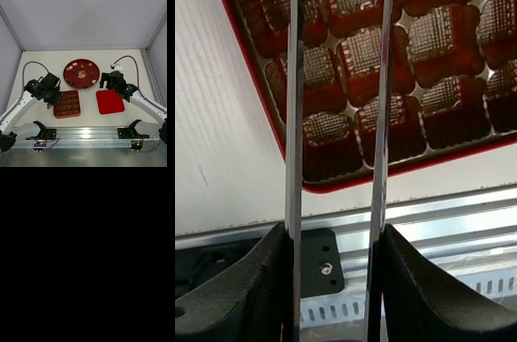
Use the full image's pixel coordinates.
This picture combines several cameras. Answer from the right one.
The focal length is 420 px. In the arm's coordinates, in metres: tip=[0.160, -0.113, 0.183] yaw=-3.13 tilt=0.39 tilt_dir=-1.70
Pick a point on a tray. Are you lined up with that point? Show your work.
Tray: at (427, 161)
Spot straight below the gripper: (322, 111)
Offset right in the picture ≈ 0.067 m
Offset up in the picture ≈ -0.030 m
Picture right, in the arm's axes = (cos(yaw), sin(yaw)) = (cos(-3.13), sin(-3.13)) = (-1.000, -0.012)
Picture up, in the arm's axes = (-sin(yaw), cos(yaw)) = (0.012, -1.000)
Move = offset right × picture right + offset up × picture up = 0.067 × (-1.000, -0.012) + (-0.030) × (0.012, -1.000) = (-0.067, 0.029) m
Target = tip + move = (0.160, -0.113) + (-0.067, 0.029) = (0.093, -0.084) m
Distance to move = √((-0.067)² + 0.029²) = 0.073 m
Lined up (within 0.02 m)? 0.073 ≥ 0.02, so no
